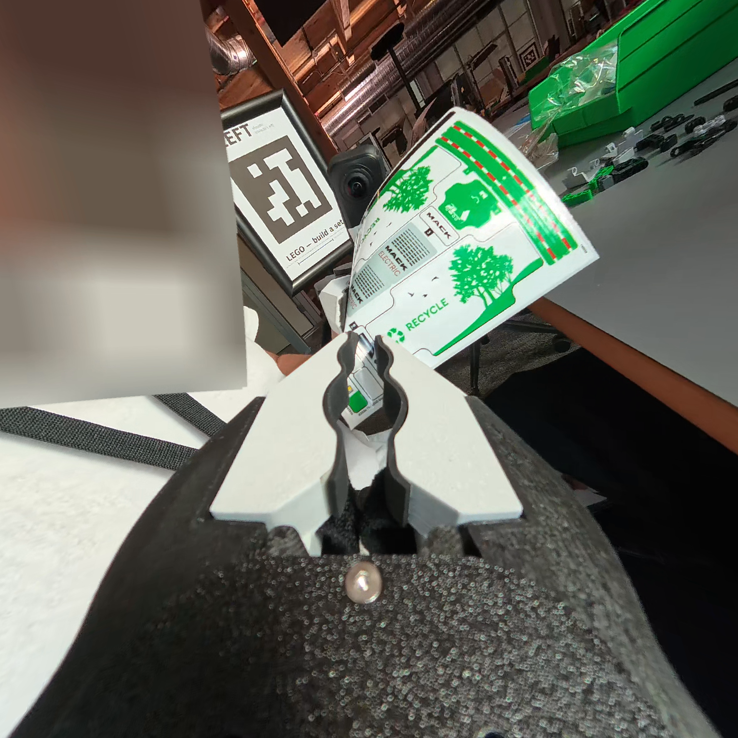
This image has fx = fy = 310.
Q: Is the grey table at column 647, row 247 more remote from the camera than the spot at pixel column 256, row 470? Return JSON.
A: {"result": true}
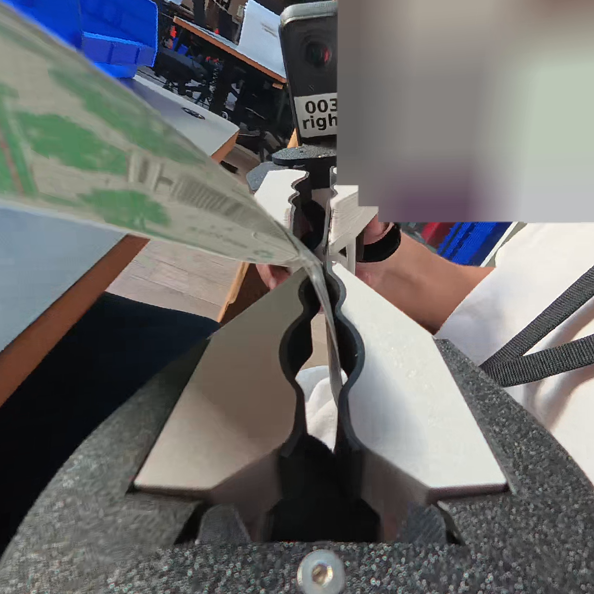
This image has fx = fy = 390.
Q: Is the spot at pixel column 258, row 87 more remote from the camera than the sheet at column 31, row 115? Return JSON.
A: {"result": true}
